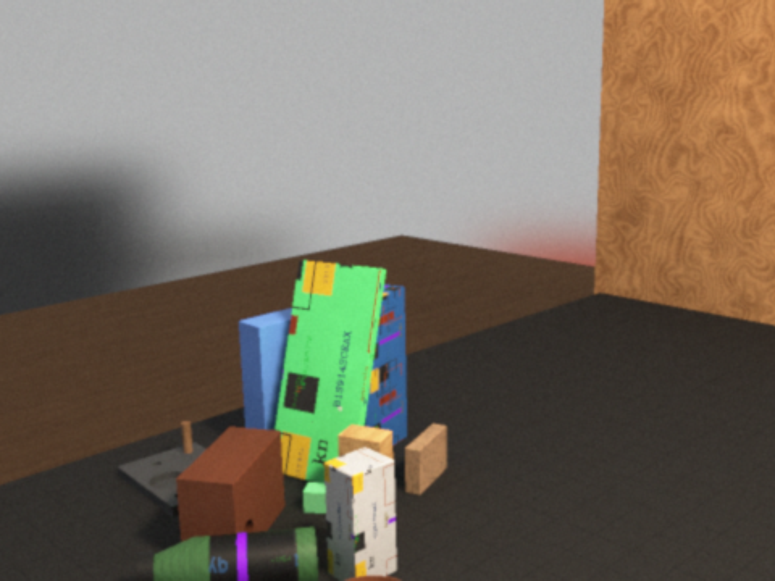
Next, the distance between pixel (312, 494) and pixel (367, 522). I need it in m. 0.14
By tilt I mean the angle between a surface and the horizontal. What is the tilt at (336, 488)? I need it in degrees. 90
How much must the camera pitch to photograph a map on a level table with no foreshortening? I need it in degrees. 76
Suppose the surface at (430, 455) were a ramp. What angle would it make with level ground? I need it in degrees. 89
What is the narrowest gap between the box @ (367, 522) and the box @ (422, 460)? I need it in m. 0.12
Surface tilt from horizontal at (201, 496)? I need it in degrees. 90
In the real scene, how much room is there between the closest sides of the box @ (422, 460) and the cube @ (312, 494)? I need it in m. 0.08
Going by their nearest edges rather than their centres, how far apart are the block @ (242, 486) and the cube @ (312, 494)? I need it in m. 0.02
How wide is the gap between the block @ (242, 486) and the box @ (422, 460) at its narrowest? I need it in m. 0.12
